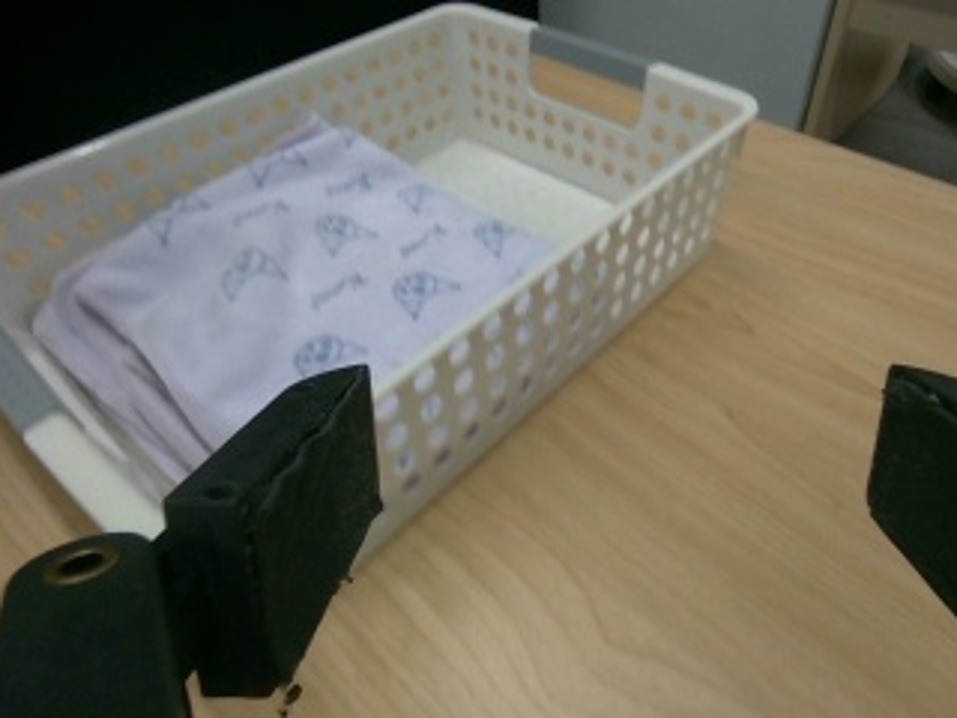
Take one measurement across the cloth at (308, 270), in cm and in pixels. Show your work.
Real size ≈ 18.3 cm
Edges: (96, 403), (439, 189)
Size in the image = √((439 - 96)² + (403 - 189)²) = 404 px
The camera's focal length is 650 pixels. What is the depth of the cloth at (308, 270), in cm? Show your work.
Depth = focal length · real size / size in the image = 650 · 18.3 / 404 = 29.4 cm
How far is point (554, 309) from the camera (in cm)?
24.0
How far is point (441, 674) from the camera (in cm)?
20.6
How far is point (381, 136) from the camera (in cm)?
37.9
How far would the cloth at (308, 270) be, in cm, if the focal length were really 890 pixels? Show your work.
Depth = focal length · real size / size in the image = 890 · 18.3 / 404 = 40.3 cm
